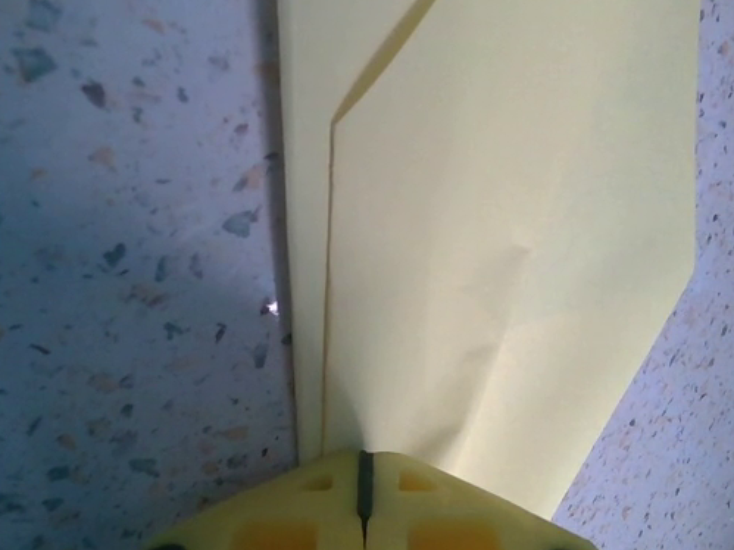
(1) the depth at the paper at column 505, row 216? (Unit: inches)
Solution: 3.8
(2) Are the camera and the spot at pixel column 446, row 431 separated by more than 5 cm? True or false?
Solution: true
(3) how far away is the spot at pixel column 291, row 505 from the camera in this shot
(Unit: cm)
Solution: 7.3
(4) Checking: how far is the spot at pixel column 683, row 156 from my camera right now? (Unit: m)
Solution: 0.127
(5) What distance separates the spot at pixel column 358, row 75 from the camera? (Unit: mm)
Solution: 71
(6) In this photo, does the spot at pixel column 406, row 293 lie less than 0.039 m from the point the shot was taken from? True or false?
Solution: false
